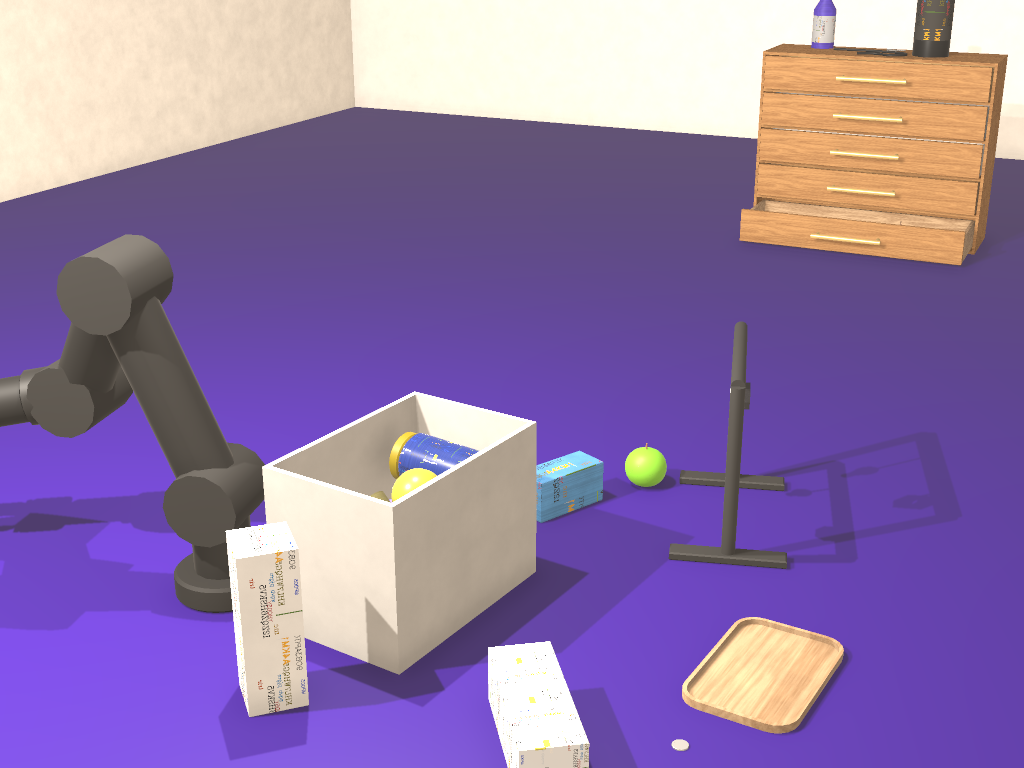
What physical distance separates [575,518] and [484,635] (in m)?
0.347

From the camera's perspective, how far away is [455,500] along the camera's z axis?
1.597m

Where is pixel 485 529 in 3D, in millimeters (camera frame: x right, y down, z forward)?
(-33, 183, 1669)

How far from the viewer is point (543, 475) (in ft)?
6.364

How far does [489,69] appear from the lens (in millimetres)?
5174

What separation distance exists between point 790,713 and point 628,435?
81.2 centimetres

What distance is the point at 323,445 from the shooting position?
167.2 cm

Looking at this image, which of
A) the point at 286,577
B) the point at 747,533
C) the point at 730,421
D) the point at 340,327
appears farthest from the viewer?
the point at 340,327

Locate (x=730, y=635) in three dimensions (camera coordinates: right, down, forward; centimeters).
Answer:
(27.0, 31.0, 163.5)

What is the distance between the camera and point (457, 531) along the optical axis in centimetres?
161.5

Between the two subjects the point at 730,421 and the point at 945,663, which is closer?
the point at 945,663

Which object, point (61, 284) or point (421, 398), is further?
point (421, 398)

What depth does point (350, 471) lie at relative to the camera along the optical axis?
1.729 meters

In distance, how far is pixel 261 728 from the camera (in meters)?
1.471

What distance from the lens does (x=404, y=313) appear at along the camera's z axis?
2.876 m

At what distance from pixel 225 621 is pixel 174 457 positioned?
0.219 metres

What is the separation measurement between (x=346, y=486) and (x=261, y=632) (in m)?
0.310
